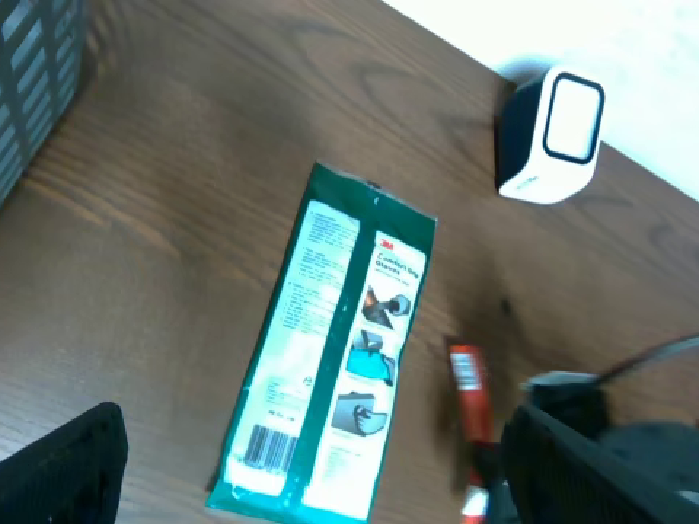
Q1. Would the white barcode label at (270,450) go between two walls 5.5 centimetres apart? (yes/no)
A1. yes

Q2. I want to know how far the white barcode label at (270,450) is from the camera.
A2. around 36.6 centimetres

